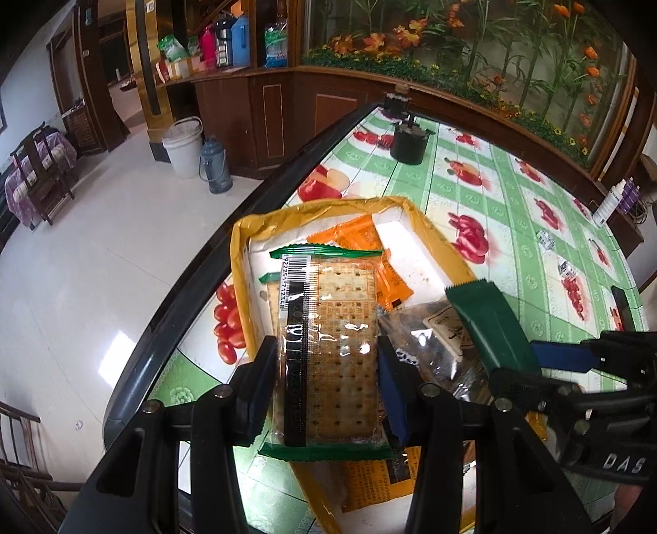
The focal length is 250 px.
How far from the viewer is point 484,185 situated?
1.210 feet

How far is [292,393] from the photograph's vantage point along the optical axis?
9.9 cm

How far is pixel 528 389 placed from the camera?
3.25 inches

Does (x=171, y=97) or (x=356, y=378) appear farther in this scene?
(x=171, y=97)

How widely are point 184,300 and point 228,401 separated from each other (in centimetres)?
17.1

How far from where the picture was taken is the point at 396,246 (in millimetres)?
265

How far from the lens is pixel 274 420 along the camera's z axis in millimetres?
94

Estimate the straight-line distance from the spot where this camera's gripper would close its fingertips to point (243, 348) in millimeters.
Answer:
96

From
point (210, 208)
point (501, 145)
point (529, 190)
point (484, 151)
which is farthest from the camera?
point (210, 208)

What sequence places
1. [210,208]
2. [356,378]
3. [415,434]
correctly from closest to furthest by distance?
[415,434] < [356,378] < [210,208]

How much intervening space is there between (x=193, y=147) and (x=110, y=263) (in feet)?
3.10

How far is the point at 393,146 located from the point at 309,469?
43.3 centimetres

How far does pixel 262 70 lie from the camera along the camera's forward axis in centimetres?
98.9

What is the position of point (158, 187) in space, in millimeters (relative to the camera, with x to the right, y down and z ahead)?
(-1290, -682, 1535)

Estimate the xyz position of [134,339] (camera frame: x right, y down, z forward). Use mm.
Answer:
(-914, 304, 917)

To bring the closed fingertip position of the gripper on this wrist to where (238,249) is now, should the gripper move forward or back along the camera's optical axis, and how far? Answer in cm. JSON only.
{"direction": "forward", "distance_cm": 5.7}

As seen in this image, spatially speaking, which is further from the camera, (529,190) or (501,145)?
(501,145)

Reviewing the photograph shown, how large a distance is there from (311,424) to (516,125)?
4.790 ft

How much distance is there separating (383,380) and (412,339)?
7.1cm

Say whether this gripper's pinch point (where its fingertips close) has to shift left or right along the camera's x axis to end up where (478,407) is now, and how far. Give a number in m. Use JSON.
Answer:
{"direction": "right", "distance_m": 0.054}

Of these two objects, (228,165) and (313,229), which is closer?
(313,229)

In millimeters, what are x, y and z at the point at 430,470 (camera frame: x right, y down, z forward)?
(26, 48, 44)

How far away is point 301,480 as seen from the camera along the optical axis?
10.6 cm

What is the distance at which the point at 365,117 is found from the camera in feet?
1.53

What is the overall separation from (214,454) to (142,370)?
0.18m

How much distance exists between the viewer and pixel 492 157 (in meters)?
0.45

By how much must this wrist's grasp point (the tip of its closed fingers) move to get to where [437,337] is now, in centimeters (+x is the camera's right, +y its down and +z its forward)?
(7.5, 0.7, 2.4)
